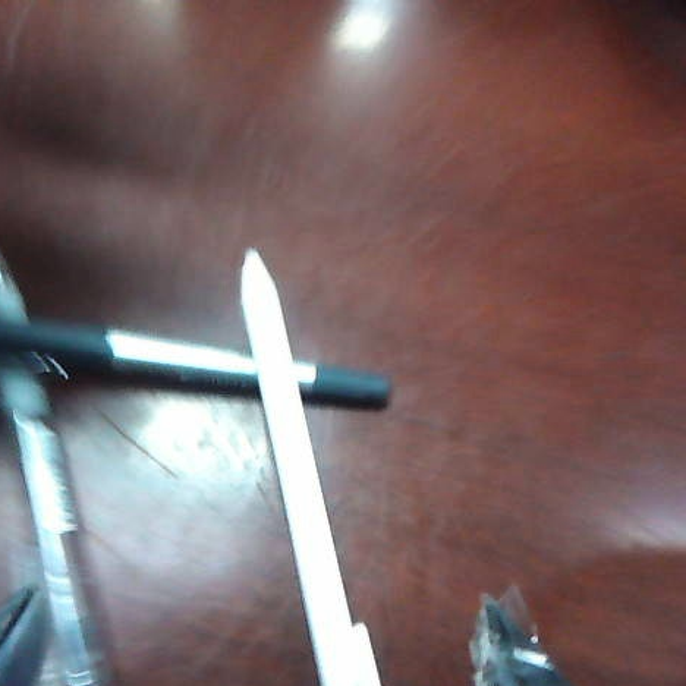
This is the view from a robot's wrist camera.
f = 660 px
Fingertips to the white pen located at (299, 469): how far?
A. 1.3 centimetres
B. 8.9 centimetres
C. 2.4 centimetres
D. 4.6 centimetres
B
